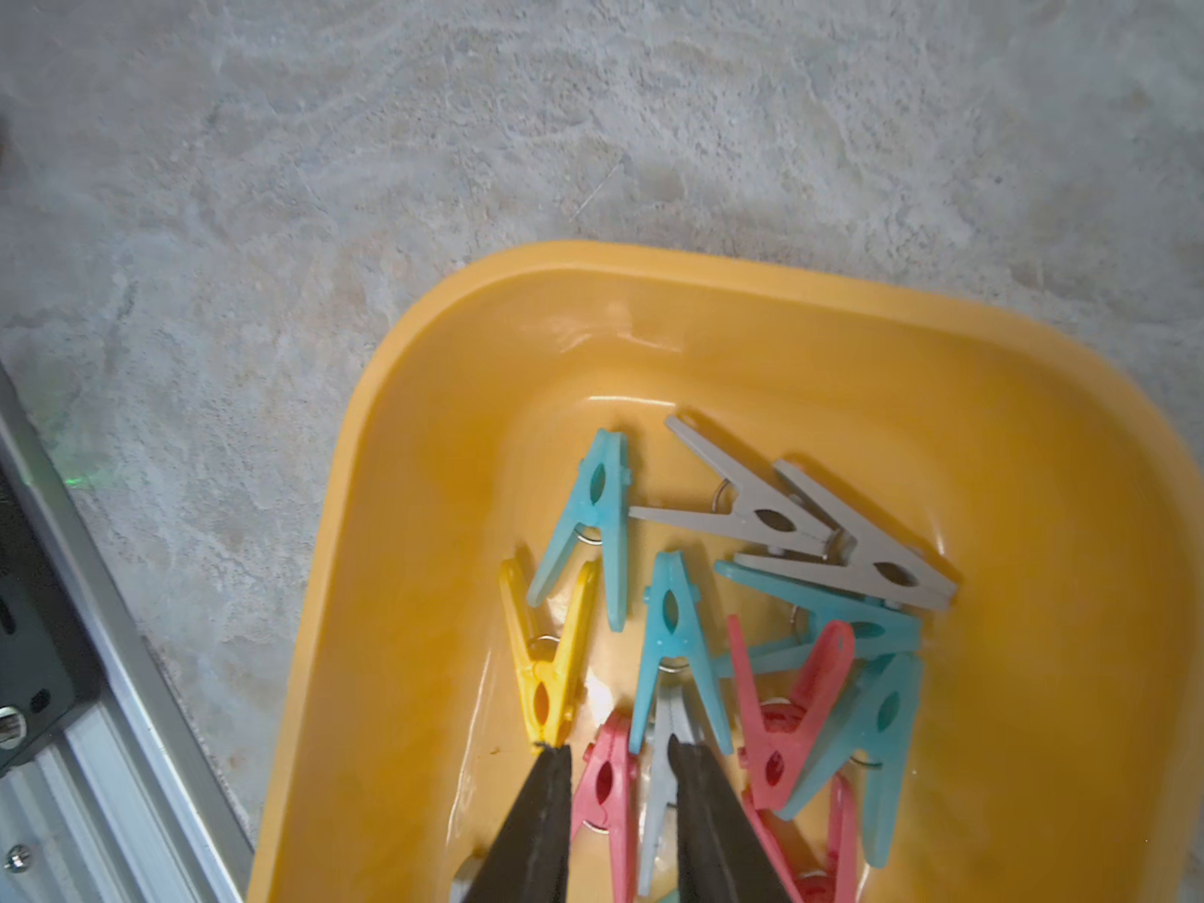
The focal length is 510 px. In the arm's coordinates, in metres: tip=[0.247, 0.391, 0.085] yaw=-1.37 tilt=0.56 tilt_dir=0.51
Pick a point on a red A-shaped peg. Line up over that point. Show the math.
Red A-shaped peg: pixel (607, 780)
Spot straight below the gripper: (660, 678)
Error right in the picture ~ -0.016 m
Error up in the picture ~ -0.030 m
Picture right, in the arm's axes = (cos(yaw), sin(yaw)) = (cos(-1.37), sin(-1.37)) = (0.199, -0.980)
Picture up, in the arm's axes = (-sin(yaw), cos(yaw)) = (0.980, 0.199)
Move = error right * picture right + error up * picture up = -0.016 * (0.199, -0.980) + (-0.030) * (0.980, 0.199) = (-0.033, 0.010) m
Goal = tip + move = (0.247, 0.391) + (-0.033, 0.010) = (0.214, 0.401) m
Length of the move = sqrt((-0.033)**2 + 0.010**2) = 0.034 m
Already lined up (within 0.02 m)? 0.034 >= 0.02, so no
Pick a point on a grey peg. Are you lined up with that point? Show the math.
Grey peg: pixel (657, 790)
Spot straight below the gripper: (660, 678)
Error right in the picture ~ -0.001 m
Error up in the picture ~ -0.029 m
Picture right, in the arm's axes = (cos(yaw), sin(yaw)) = (cos(-1.37), sin(-1.37)) = (0.199, -0.980)
Picture up, in the arm's axes = (-sin(yaw), cos(yaw)) = (0.980, 0.199)
Move = error right * picture right + error up * picture up = -0.001 * (0.199, -0.980) + (-0.029) * (0.980, 0.199) = (-0.029, -0.005) m
Goal = tip + move = (0.247, 0.391) + (-0.029, -0.005) = (0.218, 0.386) m
Length of the move = sqrt((-0.029)**2 + (-0.005)**2) = 0.029 m
Lined up (within 0.02 m)? 0.029 >= 0.02, so no
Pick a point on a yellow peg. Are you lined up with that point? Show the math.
Yellow peg: pixel (548, 672)
Spot straight below the gripper: (660, 678)
Error right in the picture ~ -0.033 m
Error up in the picture ~ 0.000 m
Picture right, in the arm's axes = (cos(yaw), sin(yaw)) = (cos(-1.37), sin(-1.37)) = (0.199, -0.980)
Picture up, in the arm's axes = (-sin(yaw), cos(yaw)) = (0.980, 0.199)
Move = error right * picture right + error up * picture up = -0.033 * (0.199, -0.980) + 0.000 * (0.980, 0.199) = (-0.007, 0.032) m
Goal = tip + move = (0.247, 0.391) + (-0.007, 0.032) = (0.240, 0.423) m
Length of the move = sqrt((-0.007)**2 + 0.032**2) = 0.033 m
Lined up (within 0.02 m)? 0.033 >= 0.02, so no
